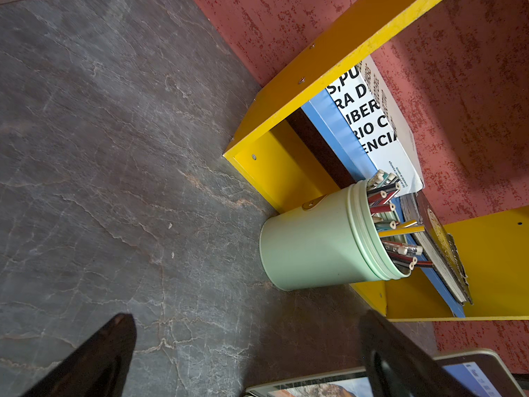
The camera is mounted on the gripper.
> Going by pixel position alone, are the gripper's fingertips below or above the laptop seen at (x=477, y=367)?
above
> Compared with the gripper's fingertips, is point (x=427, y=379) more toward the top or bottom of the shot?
bottom
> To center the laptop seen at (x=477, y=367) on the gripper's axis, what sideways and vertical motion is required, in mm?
131 to the right, 57 down
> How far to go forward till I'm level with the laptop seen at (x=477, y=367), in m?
0.014
